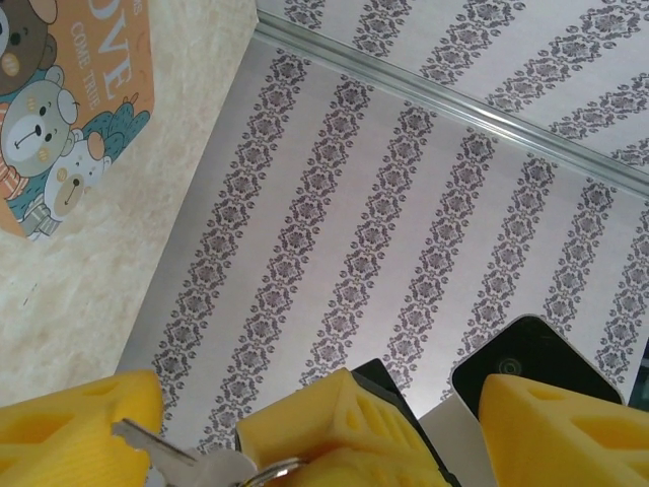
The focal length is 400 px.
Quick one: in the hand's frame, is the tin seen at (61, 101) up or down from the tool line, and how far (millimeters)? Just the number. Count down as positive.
-52

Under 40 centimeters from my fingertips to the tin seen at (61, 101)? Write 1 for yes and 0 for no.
1

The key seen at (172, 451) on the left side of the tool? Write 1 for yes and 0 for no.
1

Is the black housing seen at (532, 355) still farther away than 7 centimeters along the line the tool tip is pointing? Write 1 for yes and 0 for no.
0

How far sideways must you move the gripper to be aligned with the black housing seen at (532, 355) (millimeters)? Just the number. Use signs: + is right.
+74

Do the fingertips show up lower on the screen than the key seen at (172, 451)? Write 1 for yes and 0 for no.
0

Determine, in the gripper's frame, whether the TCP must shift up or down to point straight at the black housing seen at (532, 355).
down

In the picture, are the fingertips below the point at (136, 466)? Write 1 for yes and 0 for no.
0

